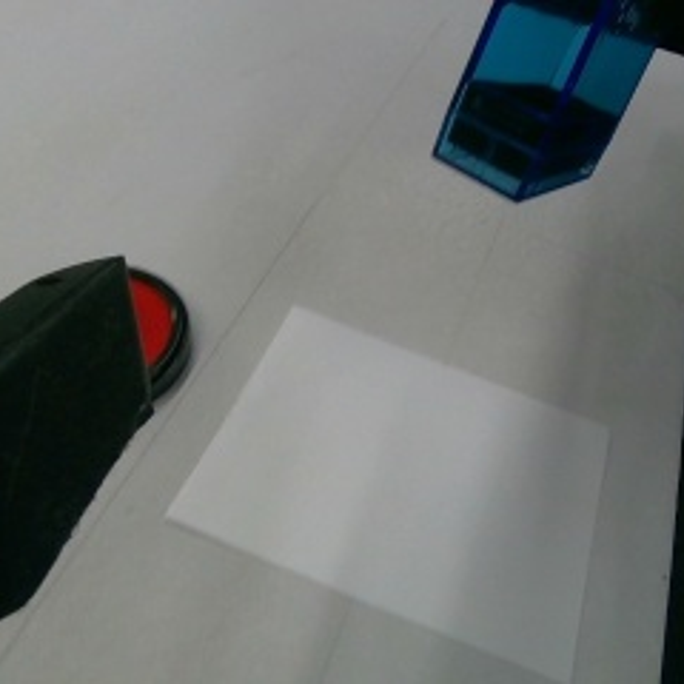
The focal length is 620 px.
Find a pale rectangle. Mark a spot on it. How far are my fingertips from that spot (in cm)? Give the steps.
Where the fingertips would meet: at (423, 315), depth ≈ 10.8 cm
Pale rectangle: at (403, 480), depth ≈ 24.0 cm
Forward = object depth - fingertip depth = 24.0 - 10.8 = 13.2 cm
Right of the fingertips ≈ -0.2 cm
Down from the fingertips ≈ 5.8 cm
Straight-line distance = √(forward² + right² + down²) = √(13.2² + (-0.2)² + 5.8²) = 14.4 cm
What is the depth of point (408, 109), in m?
0.379
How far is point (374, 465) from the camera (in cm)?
24.2
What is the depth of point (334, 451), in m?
0.242
